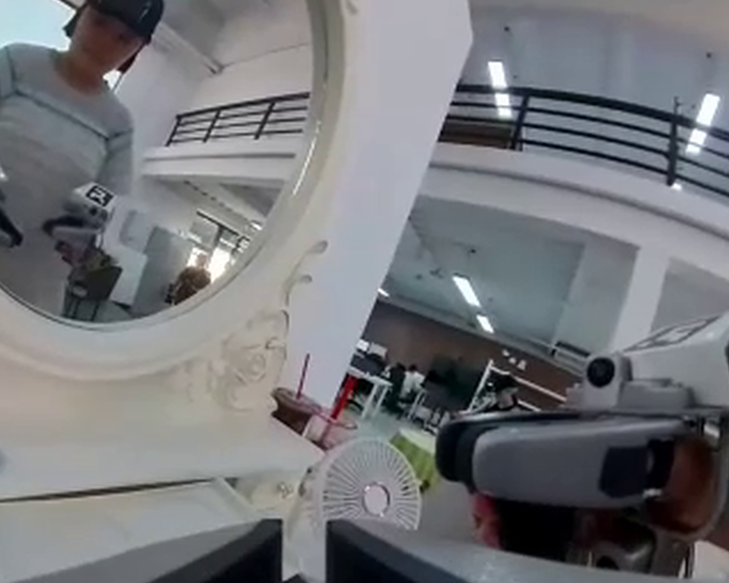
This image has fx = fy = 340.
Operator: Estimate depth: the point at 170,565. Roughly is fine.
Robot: Roughly 6 centimeters.
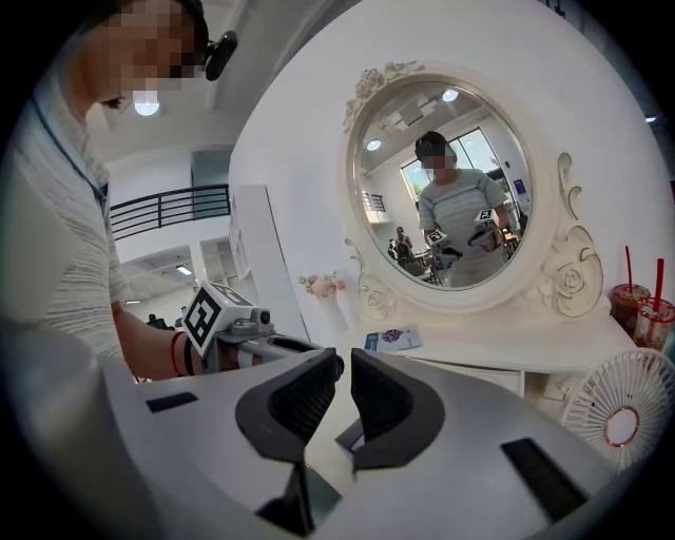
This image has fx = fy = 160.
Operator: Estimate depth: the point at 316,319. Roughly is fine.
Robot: Roughly 103 centimeters.
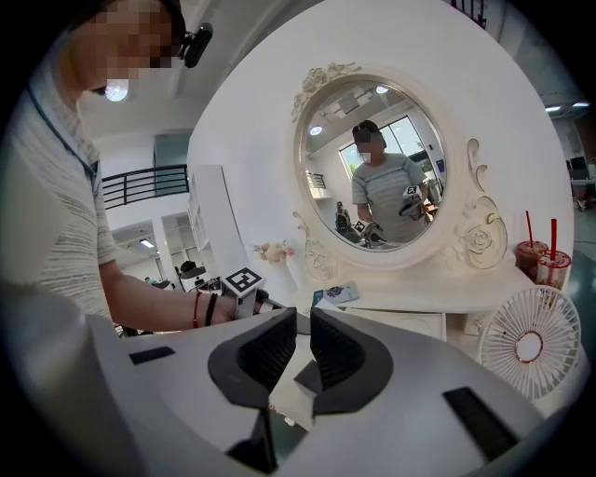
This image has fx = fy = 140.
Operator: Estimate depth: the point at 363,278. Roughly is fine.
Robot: Roughly 45 centimeters.
